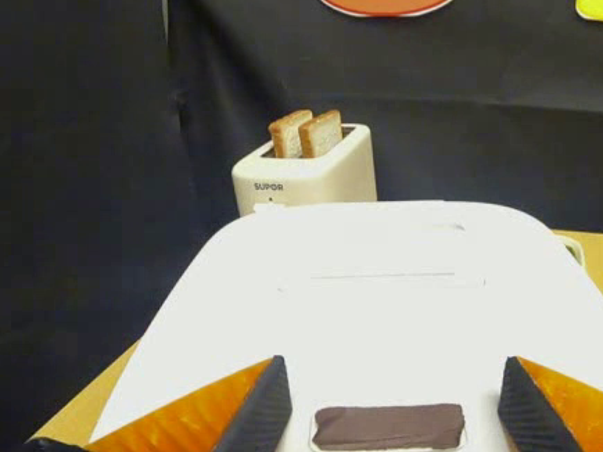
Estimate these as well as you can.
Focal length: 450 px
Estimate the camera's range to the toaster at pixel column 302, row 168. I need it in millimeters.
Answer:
Approximately 485 mm
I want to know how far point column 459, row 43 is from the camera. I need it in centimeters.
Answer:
Approximately 62.0 cm
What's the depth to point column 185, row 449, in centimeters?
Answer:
Approximately 10.1 cm
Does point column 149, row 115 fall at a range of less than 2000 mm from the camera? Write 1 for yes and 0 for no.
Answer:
1
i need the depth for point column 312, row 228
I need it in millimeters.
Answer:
Approximately 289 mm
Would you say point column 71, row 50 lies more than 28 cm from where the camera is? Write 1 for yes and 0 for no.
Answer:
1
